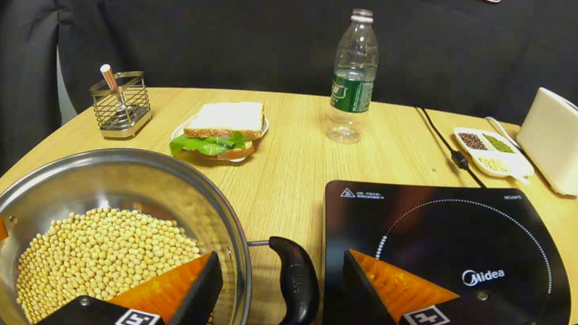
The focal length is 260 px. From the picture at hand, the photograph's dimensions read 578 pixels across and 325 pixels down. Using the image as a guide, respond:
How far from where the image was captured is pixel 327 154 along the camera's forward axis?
38.8cm

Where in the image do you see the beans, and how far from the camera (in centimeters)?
(102, 257), 17.6 centimeters

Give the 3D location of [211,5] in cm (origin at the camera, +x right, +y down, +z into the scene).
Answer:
(-18.0, -41.7, 47.0)

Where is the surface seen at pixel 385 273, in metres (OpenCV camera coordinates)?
(0.050, 0.066, 0.114)

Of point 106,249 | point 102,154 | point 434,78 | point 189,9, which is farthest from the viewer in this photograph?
point 434,78

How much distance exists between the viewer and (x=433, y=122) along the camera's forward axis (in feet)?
1.59

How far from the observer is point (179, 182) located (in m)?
0.21

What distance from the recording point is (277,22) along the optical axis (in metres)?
0.50

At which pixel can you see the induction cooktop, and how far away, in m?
(446,237), 0.189 m

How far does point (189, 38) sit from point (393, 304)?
677mm

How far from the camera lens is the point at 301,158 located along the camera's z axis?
37.4cm

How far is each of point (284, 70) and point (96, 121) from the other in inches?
18.04

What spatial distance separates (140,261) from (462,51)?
2.528ft

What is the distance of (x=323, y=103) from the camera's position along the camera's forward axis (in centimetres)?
54.8

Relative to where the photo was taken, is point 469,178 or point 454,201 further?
point 469,178

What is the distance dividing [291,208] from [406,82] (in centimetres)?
49.2

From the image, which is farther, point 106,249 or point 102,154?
point 102,154

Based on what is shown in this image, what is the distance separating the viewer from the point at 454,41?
46.6 centimetres

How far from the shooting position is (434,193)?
241 millimetres
